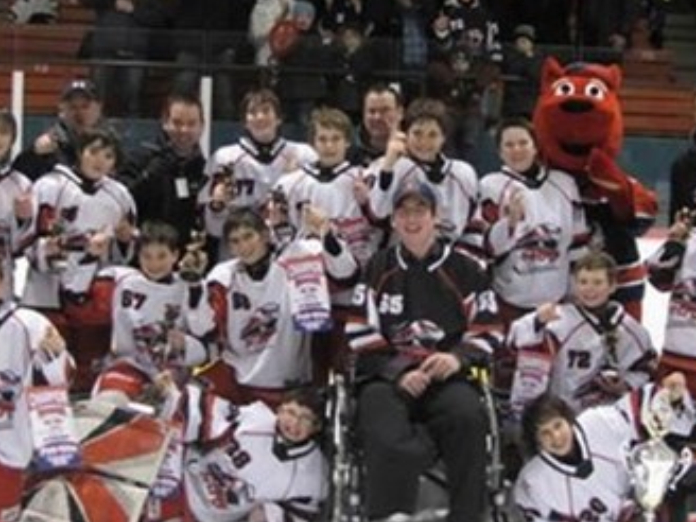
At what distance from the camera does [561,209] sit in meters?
3.90

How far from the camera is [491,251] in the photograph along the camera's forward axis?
154 inches

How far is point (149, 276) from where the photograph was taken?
379 centimetres

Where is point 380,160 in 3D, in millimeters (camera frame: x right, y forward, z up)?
(96, 3989, 294)

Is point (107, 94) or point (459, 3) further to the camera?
point (459, 3)

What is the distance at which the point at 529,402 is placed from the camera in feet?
12.1

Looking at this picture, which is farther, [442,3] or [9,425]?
[442,3]

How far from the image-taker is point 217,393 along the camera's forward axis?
3.85m

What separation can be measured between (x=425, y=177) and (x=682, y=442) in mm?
1045

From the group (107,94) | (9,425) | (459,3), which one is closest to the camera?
(9,425)

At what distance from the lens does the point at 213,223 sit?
420 cm

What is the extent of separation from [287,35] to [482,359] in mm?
2600

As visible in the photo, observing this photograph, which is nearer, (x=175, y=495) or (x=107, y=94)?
(x=175, y=495)

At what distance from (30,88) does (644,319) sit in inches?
103

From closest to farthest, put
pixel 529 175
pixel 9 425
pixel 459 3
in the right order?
pixel 9 425 < pixel 529 175 < pixel 459 3

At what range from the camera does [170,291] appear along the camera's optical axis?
12.4ft

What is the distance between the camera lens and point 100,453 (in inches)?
137

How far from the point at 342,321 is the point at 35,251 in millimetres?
928

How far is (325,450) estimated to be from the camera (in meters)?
3.56

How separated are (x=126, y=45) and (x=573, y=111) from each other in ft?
8.18

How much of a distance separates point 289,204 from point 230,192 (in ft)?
0.81

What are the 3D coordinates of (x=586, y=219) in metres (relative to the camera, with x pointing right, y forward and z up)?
(0.70, 3.99, 0.12)

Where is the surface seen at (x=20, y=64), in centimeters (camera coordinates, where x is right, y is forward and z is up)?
(-136, 566, 82)
